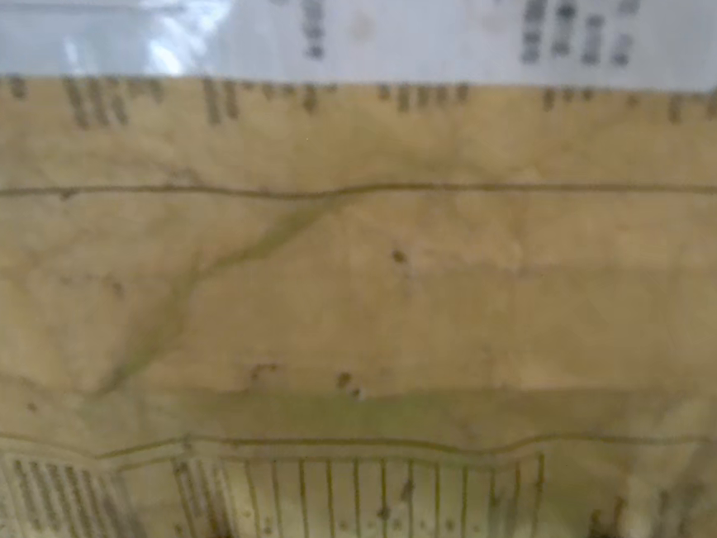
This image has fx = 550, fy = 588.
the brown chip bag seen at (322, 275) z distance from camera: 3.2 in
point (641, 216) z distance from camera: 2.9 in
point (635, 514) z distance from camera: 3.6 in
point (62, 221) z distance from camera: 3.2 in
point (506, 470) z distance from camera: 3.5 in
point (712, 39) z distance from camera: 2.5 in
